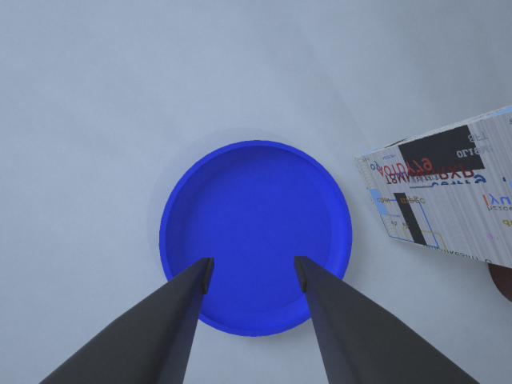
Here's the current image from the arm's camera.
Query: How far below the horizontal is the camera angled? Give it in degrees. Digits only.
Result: 82
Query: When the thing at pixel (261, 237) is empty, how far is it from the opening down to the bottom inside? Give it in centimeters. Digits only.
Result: 0.8
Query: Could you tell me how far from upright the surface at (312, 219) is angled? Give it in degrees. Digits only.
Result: 90
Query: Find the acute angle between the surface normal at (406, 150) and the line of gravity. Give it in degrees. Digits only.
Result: 90
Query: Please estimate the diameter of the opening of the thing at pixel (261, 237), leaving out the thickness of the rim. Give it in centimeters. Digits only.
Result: 12.3
